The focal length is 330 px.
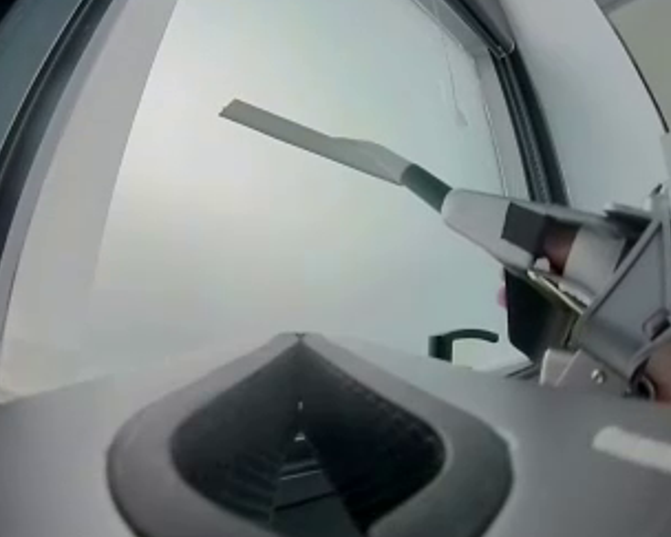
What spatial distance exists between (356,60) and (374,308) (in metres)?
0.316

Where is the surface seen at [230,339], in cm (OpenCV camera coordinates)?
(-7.3, 5.2, 23.5)

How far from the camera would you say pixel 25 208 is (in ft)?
0.413

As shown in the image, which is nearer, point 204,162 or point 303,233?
point 204,162

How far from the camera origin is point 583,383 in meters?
0.129

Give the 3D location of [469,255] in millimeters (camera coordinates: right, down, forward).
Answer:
(207, -15, 511)

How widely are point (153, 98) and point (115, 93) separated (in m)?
0.029

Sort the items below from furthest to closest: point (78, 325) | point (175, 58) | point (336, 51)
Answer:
1. point (336, 51)
2. point (175, 58)
3. point (78, 325)

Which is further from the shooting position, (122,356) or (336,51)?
(336,51)

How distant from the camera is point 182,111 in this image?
0.718 feet

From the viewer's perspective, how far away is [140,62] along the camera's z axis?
0.194 metres

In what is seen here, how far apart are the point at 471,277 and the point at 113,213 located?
47.3 cm

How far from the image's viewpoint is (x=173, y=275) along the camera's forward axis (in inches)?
8.29

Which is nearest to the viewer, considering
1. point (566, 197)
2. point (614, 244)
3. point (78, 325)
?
point (614, 244)

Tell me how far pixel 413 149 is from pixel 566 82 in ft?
1.850

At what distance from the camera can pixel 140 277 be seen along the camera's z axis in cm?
19.5

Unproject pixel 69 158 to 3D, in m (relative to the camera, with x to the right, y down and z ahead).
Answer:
(-0.166, -0.061, 0.163)

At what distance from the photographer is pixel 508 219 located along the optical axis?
155 mm

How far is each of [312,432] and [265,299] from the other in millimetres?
157

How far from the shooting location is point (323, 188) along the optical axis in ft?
1.032

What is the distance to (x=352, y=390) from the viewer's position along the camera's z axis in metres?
0.090

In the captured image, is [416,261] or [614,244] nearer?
[614,244]

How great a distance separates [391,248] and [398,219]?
0.131ft
